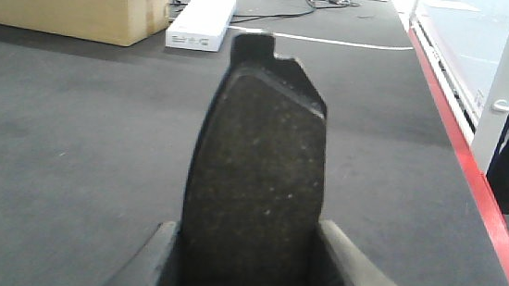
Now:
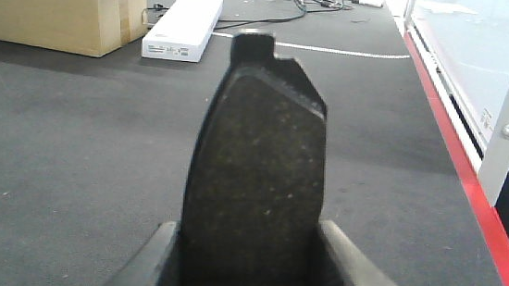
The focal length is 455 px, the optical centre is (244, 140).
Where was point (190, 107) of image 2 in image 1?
[212, 89]
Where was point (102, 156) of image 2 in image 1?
[139, 127]
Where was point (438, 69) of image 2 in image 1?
[438, 60]
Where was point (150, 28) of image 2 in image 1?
[171, 21]
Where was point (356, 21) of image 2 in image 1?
[363, 17]
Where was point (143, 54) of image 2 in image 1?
[167, 44]
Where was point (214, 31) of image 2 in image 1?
[230, 24]
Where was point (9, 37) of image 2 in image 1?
[45, 28]
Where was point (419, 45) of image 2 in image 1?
[422, 39]
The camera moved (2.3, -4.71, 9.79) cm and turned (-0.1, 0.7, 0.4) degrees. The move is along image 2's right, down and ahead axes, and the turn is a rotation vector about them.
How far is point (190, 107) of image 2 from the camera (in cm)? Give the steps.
Match in image 1: (212, 89)
Lens distortion: small
Corrected for the turn = (212, 89) rotated by (0.1, -0.7, -0.4) degrees = (206, 88)
Parallax in y = 88 − 107 = -19 px
Pixels from centre = 88 − 140 = -52 px
Depth = (focal length × move down − pixels from centre × move ahead) / parallax = (455 × (-4.71) − (-52) × 9.79) / (-19) = (-2143.05 − (-509.08)) / (-19) = -1633.97 / (-19) = 86.0 cm
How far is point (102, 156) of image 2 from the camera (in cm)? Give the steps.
Match in image 1: (139, 127)
Lens distortion: small
Corrected for the turn = (139, 127) rotated by (0.1, -0.7, -0.4) degrees = (133, 127)
Parallax in x = 133 − 102 = 31 px
Pixels from centre = 133 − 244 = -111 px
Depth = (focal length × move right − pixels from centre × move ahead) / parallax = (455 × 2.3 − (-111) × 9.79) / 31 = (1046.5 − (-1086.69)) / 31 = 2133.19 / 31 = 68.8 cm
